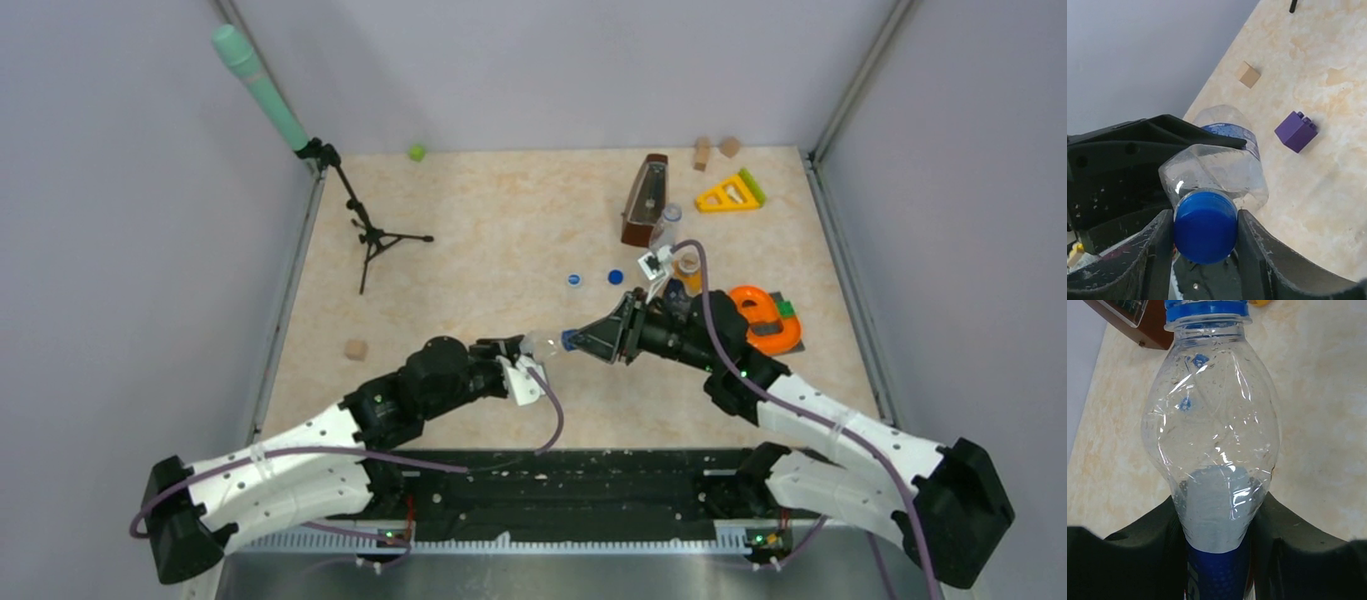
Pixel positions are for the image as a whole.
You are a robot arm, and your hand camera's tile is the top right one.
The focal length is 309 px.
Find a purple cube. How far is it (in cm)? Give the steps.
Location: (1296, 131)
Endpoints: (1283, 144), (1309, 118)
Size in pixels = √((1309 − 1283)² + (144 − 118)²) = 37 px
Actual size ≈ 4.6 cm
Distance from the camera = focal length × actual size / size in pixels = 309 × 4.6 / 37 = 38.4 cm
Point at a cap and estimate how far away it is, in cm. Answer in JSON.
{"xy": [1205, 226], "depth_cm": 13.7}
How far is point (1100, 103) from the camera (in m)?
0.696
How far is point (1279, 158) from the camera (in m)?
0.443
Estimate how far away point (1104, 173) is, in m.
0.214
